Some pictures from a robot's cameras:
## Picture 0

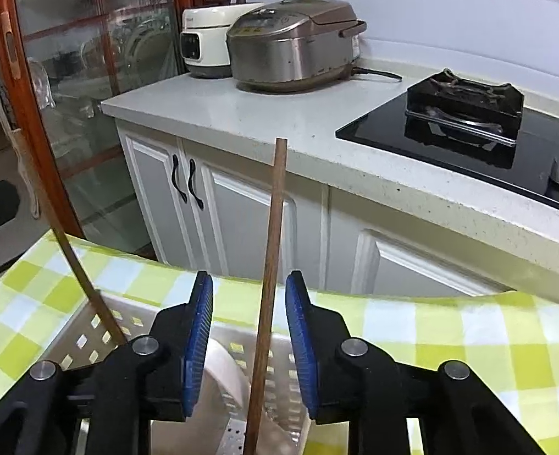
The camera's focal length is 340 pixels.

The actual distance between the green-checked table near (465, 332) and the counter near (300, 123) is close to sixteen inches.
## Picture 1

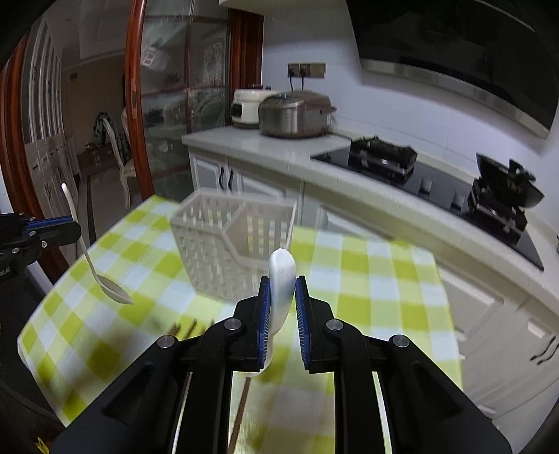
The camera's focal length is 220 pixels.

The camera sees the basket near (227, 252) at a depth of ten inches.
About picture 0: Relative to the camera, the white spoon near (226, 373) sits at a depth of seven inches.
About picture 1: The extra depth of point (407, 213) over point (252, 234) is four inches.
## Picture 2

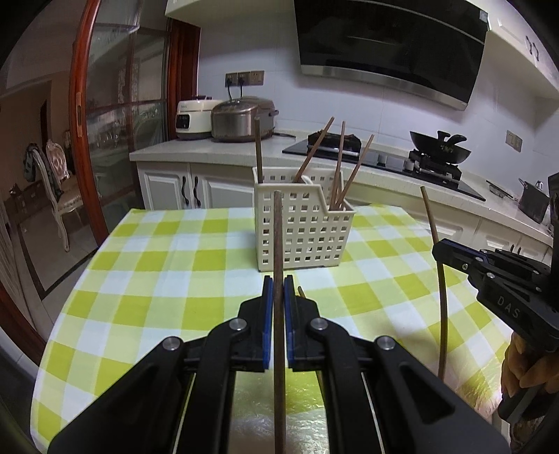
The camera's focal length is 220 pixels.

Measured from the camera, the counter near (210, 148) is thirty-one inches away.
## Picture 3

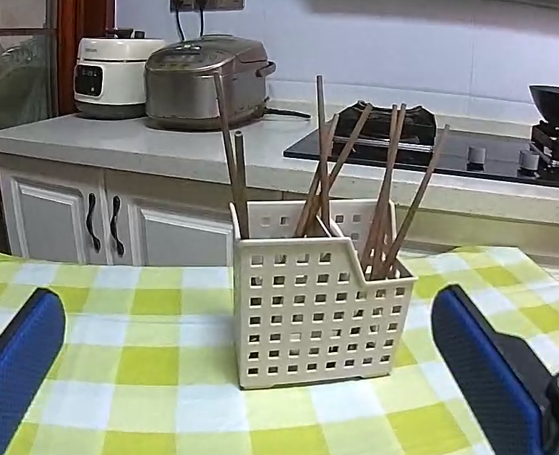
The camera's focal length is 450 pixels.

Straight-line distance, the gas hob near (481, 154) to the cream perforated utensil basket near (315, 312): twenty-one inches.
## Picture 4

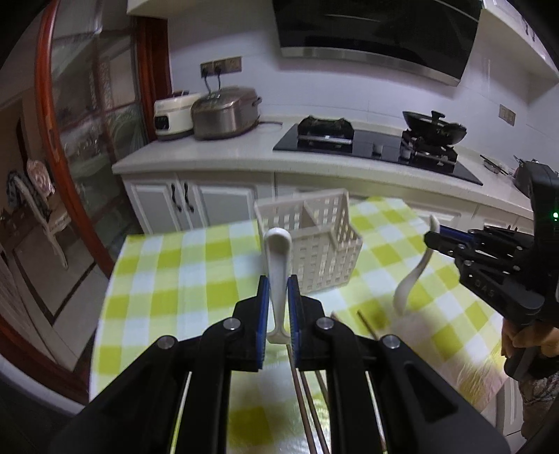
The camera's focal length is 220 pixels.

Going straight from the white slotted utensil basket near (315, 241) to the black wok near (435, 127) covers twenty-eight inches.
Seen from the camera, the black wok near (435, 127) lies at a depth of twenty-two inches.
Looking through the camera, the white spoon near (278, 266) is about five inches away.
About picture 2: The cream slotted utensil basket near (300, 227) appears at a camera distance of twelve inches.
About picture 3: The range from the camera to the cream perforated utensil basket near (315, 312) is fourteen inches.
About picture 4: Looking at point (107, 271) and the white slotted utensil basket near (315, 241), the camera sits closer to the white slotted utensil basket near (315, 241).
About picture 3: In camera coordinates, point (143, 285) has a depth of twenty-one inches.
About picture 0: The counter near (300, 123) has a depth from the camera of twenty-two inches.
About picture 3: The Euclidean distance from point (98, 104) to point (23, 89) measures fifteen inches.
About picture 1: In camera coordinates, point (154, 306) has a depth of twelve inches.
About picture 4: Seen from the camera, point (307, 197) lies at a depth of thirteen inches.
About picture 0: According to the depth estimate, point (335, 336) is four inches from the camera.
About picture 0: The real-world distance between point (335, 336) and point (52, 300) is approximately seventeen inches.
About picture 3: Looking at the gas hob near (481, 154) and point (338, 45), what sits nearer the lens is the gas hob near (481, 154).
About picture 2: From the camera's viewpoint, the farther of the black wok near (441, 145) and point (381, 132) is point (381, 132).
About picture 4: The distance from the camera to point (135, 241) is nineteen inches.
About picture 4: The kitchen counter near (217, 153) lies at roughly twenty-seven inches from the camera.
